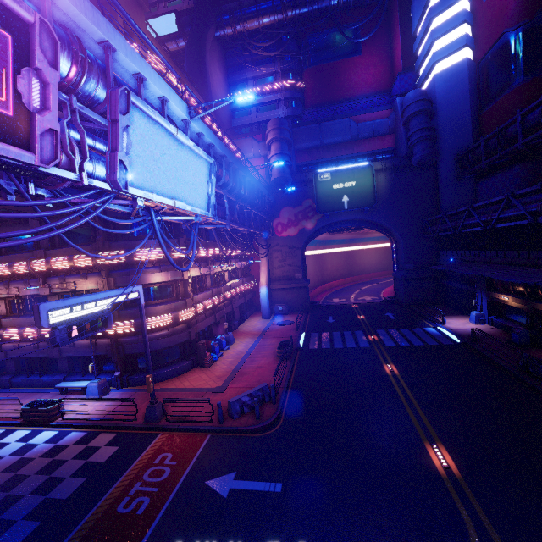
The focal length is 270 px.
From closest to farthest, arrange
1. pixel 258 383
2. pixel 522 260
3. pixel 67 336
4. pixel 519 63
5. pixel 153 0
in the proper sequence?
pixel 67 336 < pixel 258 383 < pixel 522 260 < pixel 519 63 < pixel 153 0

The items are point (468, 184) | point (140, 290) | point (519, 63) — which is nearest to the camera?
point (140, 290)

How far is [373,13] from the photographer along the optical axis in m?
39.4

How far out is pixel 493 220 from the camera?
1980 cm

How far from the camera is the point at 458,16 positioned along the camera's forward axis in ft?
97.6

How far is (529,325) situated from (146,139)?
27.3m

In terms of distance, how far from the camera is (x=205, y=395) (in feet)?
54.6

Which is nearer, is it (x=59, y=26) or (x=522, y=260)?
(x=59, y=26)

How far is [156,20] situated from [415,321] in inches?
2262

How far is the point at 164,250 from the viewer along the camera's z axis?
13359 mm

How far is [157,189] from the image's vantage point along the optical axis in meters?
10.3

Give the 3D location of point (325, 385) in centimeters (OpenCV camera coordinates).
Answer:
(336, 707, 1669)

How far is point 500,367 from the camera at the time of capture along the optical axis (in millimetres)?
16734

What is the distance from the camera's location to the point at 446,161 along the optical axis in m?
32.2

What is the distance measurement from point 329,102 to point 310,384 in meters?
45.8

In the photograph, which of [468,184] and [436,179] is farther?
[436,179]

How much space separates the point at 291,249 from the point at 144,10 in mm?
27493

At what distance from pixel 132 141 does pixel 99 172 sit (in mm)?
1493

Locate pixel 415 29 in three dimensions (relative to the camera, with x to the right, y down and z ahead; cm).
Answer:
(1945, -3256, 3650)

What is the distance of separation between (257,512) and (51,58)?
538 inches

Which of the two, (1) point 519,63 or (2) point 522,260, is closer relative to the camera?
(2) point 522,260

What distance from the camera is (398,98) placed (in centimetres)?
3391

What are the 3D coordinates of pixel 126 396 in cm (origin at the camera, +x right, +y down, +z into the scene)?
(-932, 811, 1748)
